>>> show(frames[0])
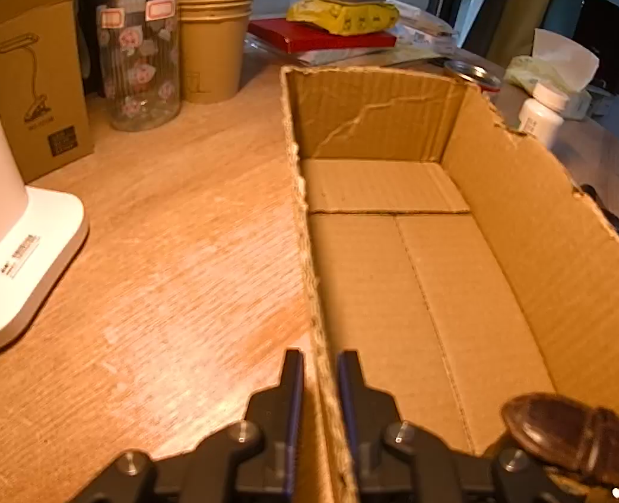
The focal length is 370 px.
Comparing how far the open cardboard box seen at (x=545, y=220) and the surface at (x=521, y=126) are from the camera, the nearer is the open cardboard box seen at (x=545, y=220).
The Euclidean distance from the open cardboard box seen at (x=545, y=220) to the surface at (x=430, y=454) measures 13 cm.
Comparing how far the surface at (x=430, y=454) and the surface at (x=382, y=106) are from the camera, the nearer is the surface at (x=430, y=454).
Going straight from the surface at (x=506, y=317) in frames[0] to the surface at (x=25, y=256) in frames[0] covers 24 cm.
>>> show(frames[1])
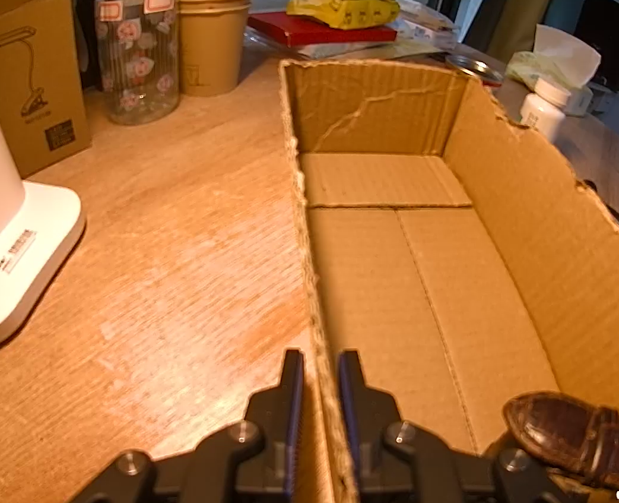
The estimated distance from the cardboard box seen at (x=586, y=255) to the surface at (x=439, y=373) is 8 cm.
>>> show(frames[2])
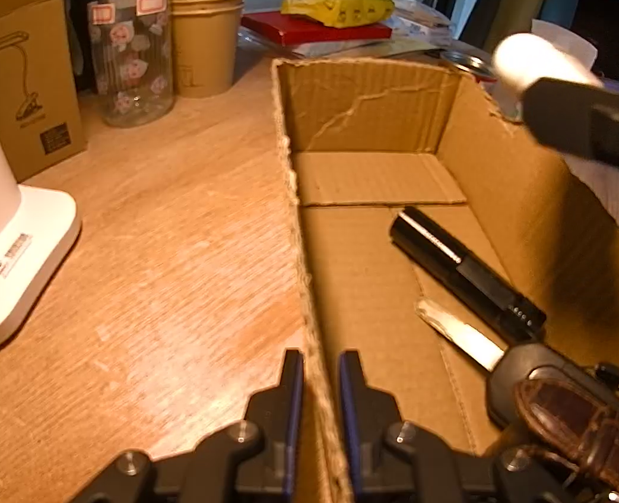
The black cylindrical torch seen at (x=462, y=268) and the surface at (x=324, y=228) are 7 cm apart.
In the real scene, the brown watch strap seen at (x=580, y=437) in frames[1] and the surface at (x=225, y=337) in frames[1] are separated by 13 cm, point to point.
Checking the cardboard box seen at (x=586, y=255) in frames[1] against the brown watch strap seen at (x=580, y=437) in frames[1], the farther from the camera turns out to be the cardboard box.
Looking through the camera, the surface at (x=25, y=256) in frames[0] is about 14 cm away.
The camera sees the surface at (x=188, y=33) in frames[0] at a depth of 24 cm.
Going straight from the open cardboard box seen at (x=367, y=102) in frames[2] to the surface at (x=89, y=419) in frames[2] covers 22 cm.
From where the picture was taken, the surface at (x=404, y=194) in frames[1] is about 21 cm away.
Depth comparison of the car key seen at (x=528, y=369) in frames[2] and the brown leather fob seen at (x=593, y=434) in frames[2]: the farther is the car key.
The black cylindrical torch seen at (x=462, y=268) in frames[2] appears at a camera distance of 16 cm.
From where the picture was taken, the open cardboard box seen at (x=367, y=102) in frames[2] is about 21 cm away.
